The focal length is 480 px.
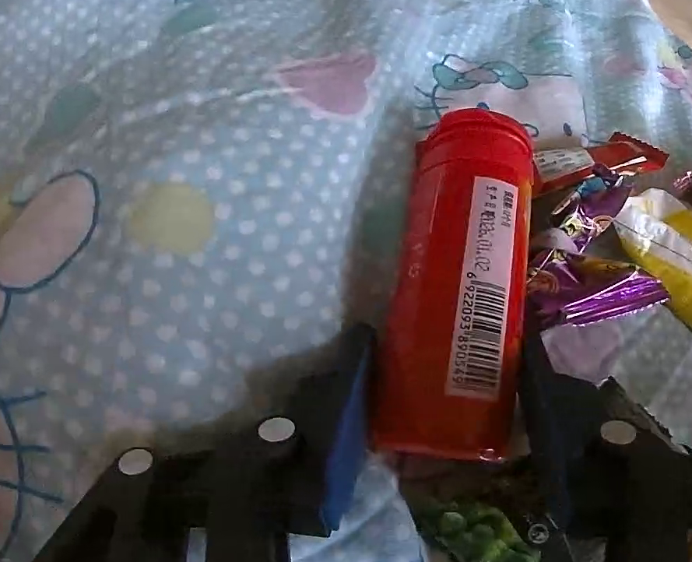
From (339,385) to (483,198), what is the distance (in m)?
0.06

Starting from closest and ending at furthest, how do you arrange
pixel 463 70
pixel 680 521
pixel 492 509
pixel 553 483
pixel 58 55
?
1. pixel 680 521
2. pixel 553 483
3. pixel 492 509
4. pixel 58 55
5. pixel 463 70

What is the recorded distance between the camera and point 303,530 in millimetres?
69

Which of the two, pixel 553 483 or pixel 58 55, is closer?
pixel 553 483

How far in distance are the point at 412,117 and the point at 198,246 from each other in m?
0.09

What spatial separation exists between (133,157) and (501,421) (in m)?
0.10

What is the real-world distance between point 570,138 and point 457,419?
0.477 feet

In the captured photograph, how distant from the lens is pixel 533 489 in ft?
0.32

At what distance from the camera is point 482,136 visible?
125 mm

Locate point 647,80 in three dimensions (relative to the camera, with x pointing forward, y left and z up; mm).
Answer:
(244, -192, 129)

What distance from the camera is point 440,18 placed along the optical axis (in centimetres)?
20.4

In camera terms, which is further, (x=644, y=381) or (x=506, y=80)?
(x=506, y=80)

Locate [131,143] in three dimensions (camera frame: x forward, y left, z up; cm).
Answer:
(10.8, 5.5, 3.2)

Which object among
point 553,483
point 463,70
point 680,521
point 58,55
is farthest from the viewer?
point 463,70

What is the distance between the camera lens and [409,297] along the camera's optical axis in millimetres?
111

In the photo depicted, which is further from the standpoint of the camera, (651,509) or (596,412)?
(596,412)

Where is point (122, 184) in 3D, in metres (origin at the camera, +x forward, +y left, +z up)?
(0.102, 0.053, 0.020)

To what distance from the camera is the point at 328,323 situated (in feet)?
0.37

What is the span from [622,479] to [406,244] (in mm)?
79

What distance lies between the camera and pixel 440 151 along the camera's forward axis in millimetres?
128

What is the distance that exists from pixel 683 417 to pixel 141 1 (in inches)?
9.47

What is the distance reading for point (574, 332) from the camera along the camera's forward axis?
14.1cm

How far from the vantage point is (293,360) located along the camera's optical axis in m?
0.10
